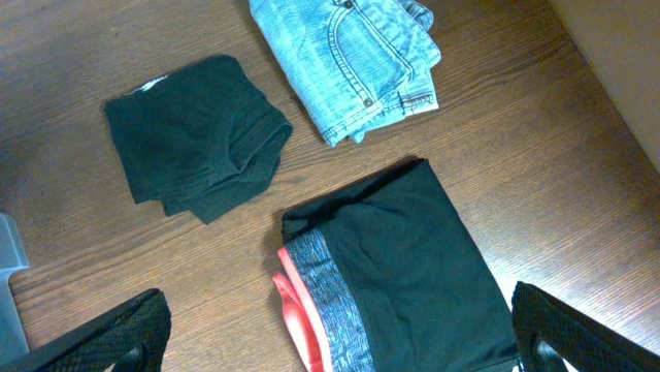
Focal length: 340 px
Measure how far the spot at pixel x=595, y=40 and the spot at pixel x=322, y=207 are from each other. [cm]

Approximately 37.8 cm

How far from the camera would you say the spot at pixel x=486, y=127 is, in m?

Approximately 0.384 m

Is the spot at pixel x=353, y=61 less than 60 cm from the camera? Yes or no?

Yes

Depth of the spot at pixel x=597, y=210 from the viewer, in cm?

Approximately 37.2 cm

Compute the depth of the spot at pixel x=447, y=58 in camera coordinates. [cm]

Approximately 39.8 cm

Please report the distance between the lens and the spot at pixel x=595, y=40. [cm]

Approximately 39.2 cm

